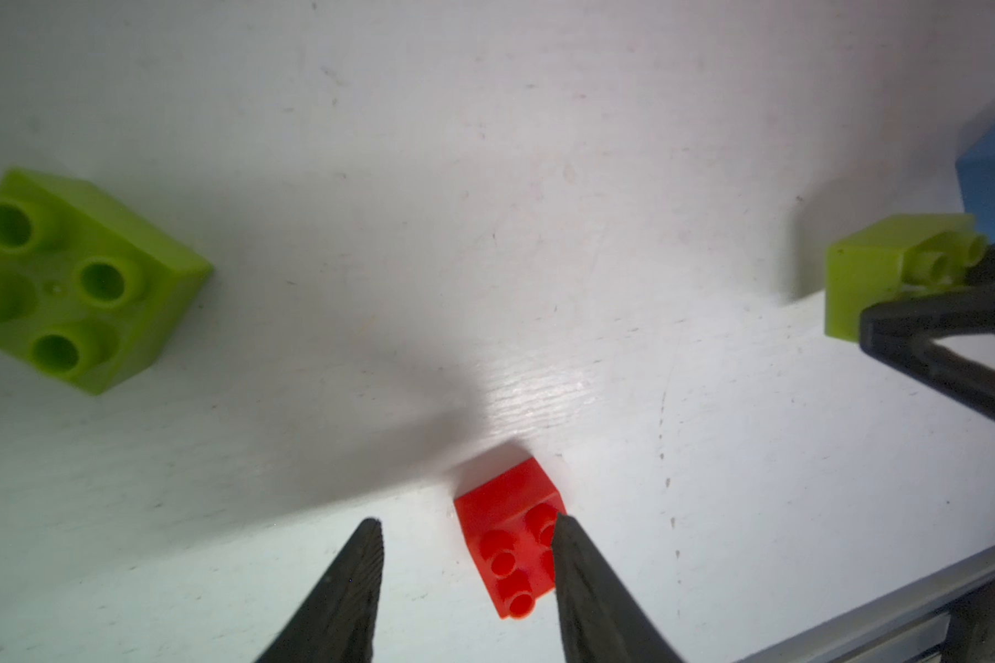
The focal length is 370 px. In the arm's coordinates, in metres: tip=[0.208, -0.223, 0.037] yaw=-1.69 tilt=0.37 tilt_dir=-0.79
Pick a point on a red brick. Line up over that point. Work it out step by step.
Red brick: pixel (497, 511)
Spot straight below the gripper: (451, 471)
Offset right in the image ≈ 0.012 m
Offset up in the image ≈ -0.008 m
Image right, in the arm's axes = (cos(yaw), sin(yaw)) = (cos(-1.69), sin(-1.69)) = (-0.119, -0.993)
Image up, in the arm's axes = (-sin(yaw), cos(yaw)) = (0.993, -0.119)
Move = offset right × image right + offset up × image up = 0.012 × (-0.119, -0.993) + (-0.008) × (0.993, -0.119) = (-0.009, -0.011) m
New position = tip + move = (0.208, -0.223) + (-0.009, -0.011) = (0.199, -0.234) m
Distance to move = √((-0.009)² + (-0.011)²) = 0.014 m
Already lined up (within 0.02 m)? 0.014 < 0.02, so yes
